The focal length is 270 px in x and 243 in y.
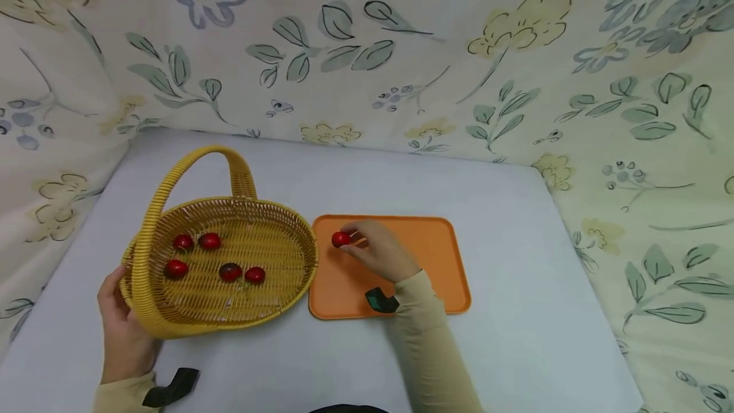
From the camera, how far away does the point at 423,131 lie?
608mm

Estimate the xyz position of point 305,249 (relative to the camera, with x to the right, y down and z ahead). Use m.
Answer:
(-0.116, 0.089, 0.502)

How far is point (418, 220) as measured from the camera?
57.8 centimetres

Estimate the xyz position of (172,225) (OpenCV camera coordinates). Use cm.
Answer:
(-32.5, 3.4, 44.5)

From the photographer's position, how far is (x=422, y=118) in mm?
566

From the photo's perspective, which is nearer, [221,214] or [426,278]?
[426,278]

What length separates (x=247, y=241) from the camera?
19.54 inches

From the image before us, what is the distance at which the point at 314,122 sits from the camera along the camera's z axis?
56.2 centimetres

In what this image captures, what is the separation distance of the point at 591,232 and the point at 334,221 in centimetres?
55.4

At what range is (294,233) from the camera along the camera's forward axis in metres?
0.512

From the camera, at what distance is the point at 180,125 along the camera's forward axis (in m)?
0.585

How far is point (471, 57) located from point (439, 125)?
0.567ft

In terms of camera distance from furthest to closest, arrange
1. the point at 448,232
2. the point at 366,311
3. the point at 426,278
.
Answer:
the point at 448,232 → the point at 366,311 → the point at 426,278

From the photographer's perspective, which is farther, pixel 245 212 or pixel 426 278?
pixel 245 212

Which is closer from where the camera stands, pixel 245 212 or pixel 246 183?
pixel 246 183

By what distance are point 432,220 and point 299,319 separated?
13.30 inches

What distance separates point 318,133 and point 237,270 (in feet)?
1.160

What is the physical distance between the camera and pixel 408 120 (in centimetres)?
56.9

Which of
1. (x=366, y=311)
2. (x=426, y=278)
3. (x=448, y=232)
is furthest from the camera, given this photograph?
(x=448, y=232)

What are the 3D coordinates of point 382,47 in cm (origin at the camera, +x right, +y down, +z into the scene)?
(2.2, -27.3, 41.4)

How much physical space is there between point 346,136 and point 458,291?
437 millimetres

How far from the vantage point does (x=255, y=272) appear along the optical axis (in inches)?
17.70

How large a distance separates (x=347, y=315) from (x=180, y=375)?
0.243 meters
